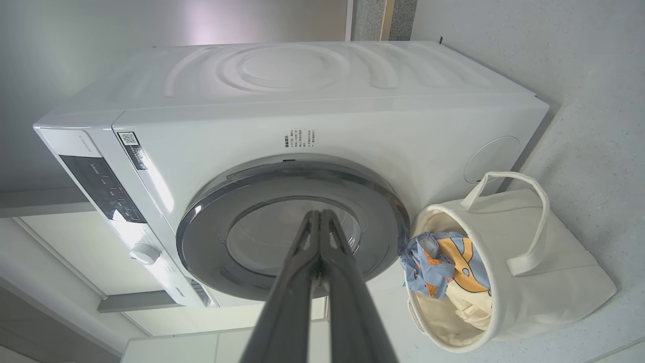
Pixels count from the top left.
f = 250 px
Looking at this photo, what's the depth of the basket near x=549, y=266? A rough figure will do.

About 14 inches.

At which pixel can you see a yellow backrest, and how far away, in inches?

Yellow backrest not visible.

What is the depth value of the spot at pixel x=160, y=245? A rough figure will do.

About 21 inches.

